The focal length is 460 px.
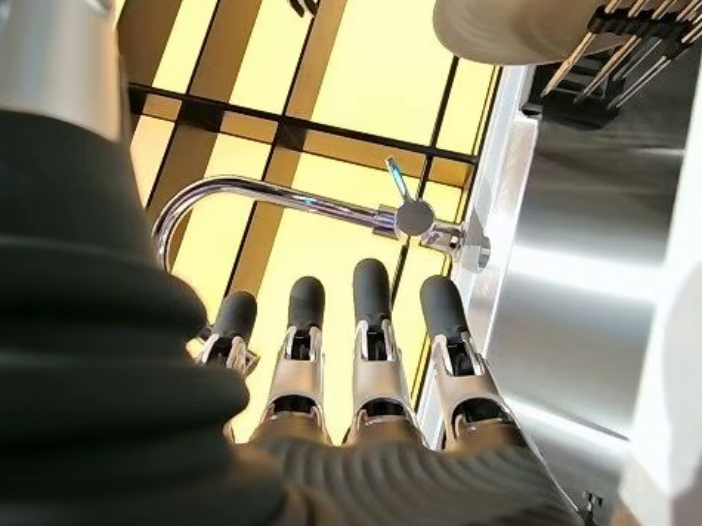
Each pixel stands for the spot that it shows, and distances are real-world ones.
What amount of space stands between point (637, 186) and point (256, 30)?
2.109 feet

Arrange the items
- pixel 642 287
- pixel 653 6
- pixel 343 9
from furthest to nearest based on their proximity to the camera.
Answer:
pixel 343 9 → pixel 642 287 → pixel 653 6

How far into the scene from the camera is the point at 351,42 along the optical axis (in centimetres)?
75.5

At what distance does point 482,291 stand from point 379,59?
0.43m

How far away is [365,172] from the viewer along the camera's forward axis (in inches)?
30.49

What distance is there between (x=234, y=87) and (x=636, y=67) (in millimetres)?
619

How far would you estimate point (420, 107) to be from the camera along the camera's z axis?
0.72m

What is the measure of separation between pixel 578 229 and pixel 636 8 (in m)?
0.25

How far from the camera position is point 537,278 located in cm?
53.7

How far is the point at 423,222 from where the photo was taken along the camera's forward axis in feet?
1.84

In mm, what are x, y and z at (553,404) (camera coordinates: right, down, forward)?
(212, 146, 534)

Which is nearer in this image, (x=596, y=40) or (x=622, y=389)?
(x=596, y=40)

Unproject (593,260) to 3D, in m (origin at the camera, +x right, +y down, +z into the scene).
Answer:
(0.260, -0.006, 0.529)

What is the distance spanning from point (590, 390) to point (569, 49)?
0.35m

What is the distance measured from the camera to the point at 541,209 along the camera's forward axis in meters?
0.54

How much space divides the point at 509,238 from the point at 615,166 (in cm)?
13.6

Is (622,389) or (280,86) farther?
(280,86)

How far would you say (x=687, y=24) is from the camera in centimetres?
33.3

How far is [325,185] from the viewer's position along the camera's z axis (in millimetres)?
786

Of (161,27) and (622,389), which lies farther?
(161,27)

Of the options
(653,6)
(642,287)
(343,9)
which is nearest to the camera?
(653,6)

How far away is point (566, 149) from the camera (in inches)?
21.03

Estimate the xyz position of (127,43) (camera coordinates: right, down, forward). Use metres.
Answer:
(-0.403, -0.396, 0.785)
